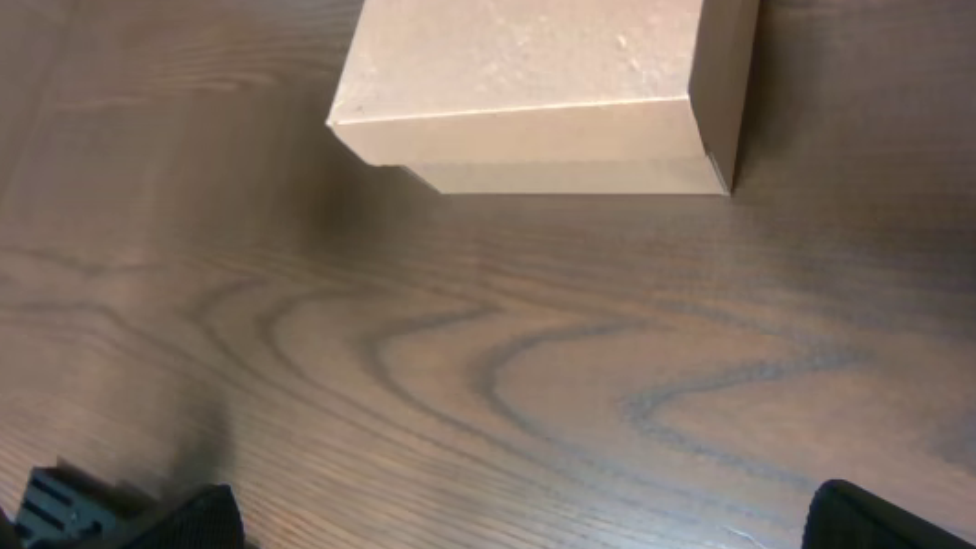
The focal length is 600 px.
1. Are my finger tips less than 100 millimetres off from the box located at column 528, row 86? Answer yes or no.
No
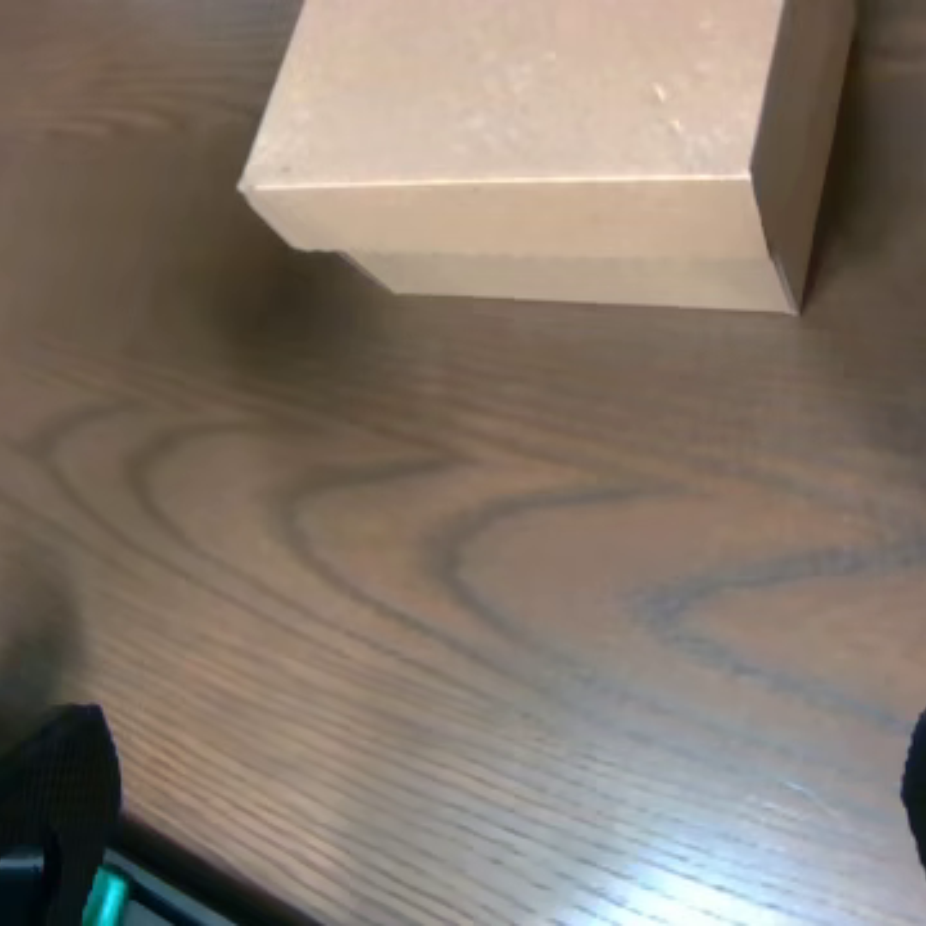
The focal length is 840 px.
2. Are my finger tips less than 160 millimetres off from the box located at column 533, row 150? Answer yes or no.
No
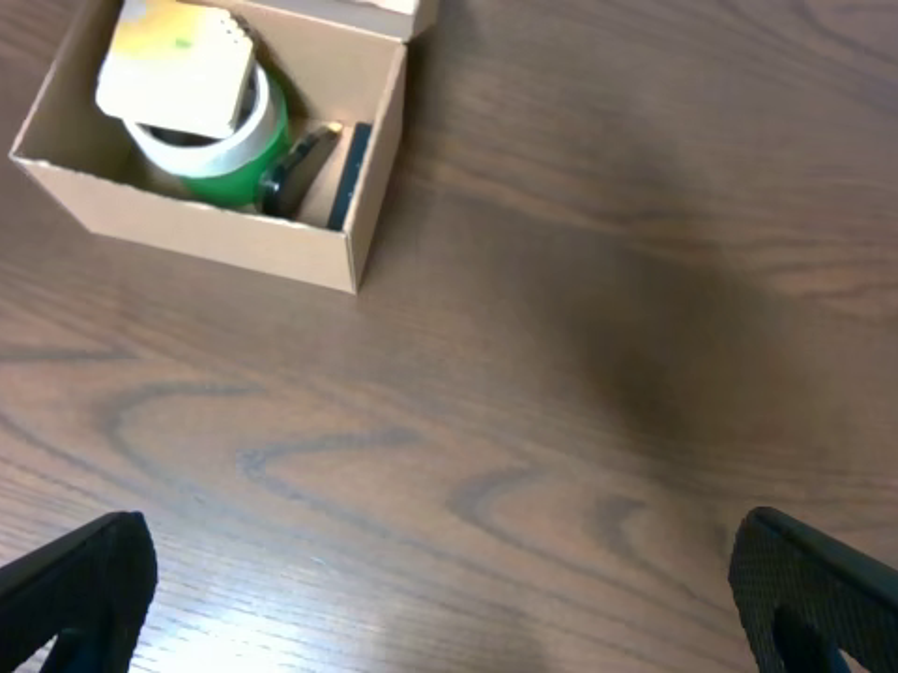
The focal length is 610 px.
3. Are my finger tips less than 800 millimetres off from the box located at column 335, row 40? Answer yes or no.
Yes
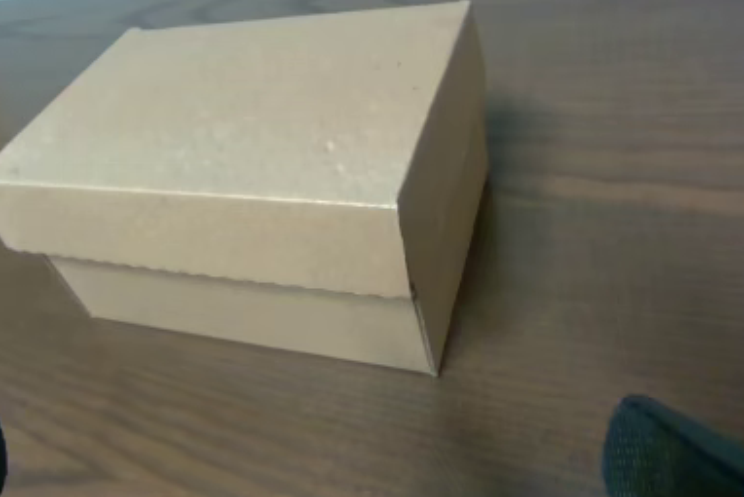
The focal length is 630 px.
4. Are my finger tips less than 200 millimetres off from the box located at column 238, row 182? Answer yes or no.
Yes
